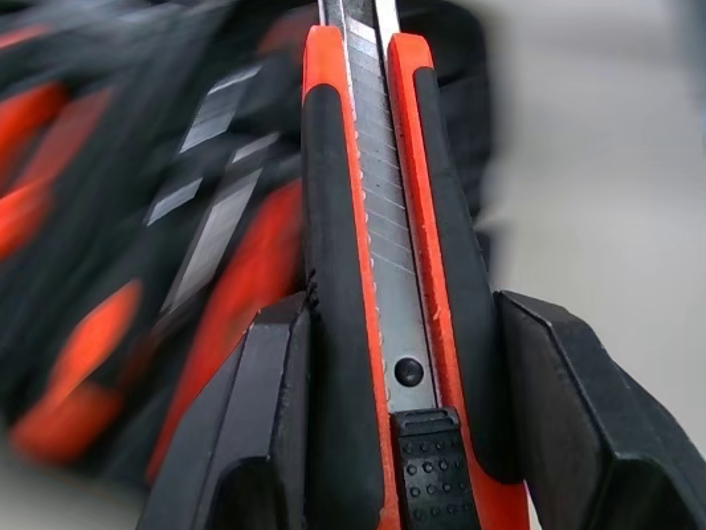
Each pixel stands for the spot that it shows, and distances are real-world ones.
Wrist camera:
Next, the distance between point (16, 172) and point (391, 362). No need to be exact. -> 18 centimetres.
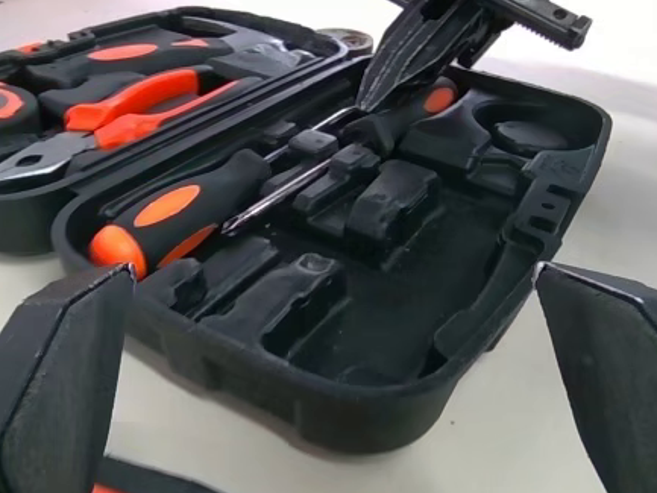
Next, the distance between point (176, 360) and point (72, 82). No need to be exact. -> 18 centimetres.
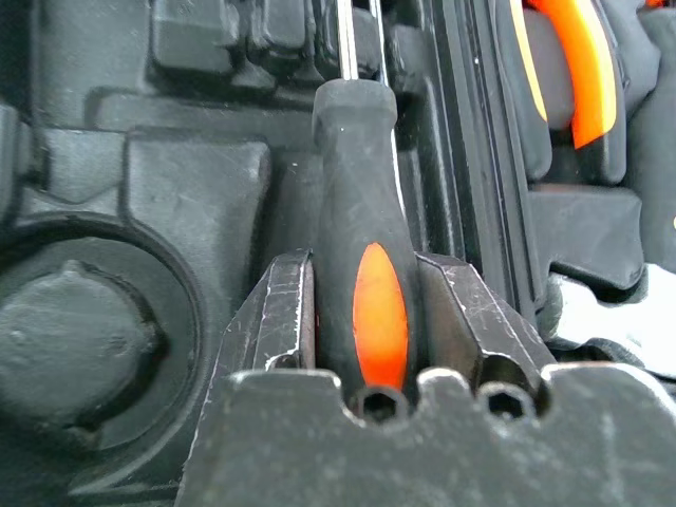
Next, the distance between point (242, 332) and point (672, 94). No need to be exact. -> 17 centimetres.
